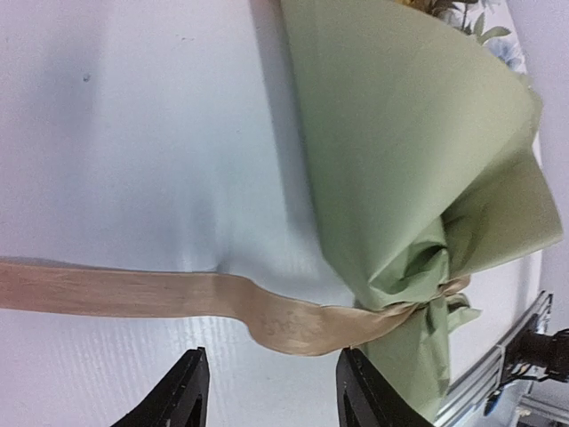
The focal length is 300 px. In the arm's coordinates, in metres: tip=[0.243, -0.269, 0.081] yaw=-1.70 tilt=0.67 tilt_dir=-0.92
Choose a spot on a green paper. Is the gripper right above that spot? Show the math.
Green paper: at (431, 195)
Where the gripper would land: (208, 299)
Error right in the picture ≈ 0.078 m
Error up in the picture ≈ 0.058 m
Picture right, in the arm's axes = (cos(yaw), sin(yaw)) = (cos(-1.70), sin(-1.70)) = (-0.129, -0.992)
Picture up, in the arm's axes = (-sin(yaw), cos(yaw)) = (0.992, -0.129)
Move = error right * picture right + error up * picture up = 0.078 * (-0.129, -0.992) + 0.058 * (0.992, -0.129) = (0.047, -0.085) m
Goal = tip + move = (0.243, -0.269) + (0.047, -0.085) = (0.290, -0.354) m
Distance to move = sqrt(0.047^2 + (-0.085)^2) = 0.097 m
Lined up (within 0.02 m)? 0.097 >= 0.02, so no
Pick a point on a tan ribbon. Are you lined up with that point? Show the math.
Tan ribbon: at (287, 325)
Where the gripper would land: (208, 299)
Error right in the picture ≈ 0.027 m
Error up in the picture ≈ -0.005 m
Picture right, in the arm's axes = (cos(yaw), sin(yaw)) = (cos(-1.70), sin(-1.70)) = (-0.129, -0.992)
Picture up, in the arm's axes = (-sin(yaw), cos(yaw)) = (0.992, -0.129)
Move = error right * picture right + error up * picture up = 0.027 * (-0.129, -0.992) + (-0.005) * (0.992, -0.129) = (-0.008, -0.026) m
Goal = tip + move = (0.243, -0.269) + (-0.008, -0.026) = (0.235, -0.295) m
Distance to move = sqrt((-0.008)^2 + (-0.026)^2) = 0.027 m
Lined up (within 0.02 m)? 0.027 >= 0.02, so no
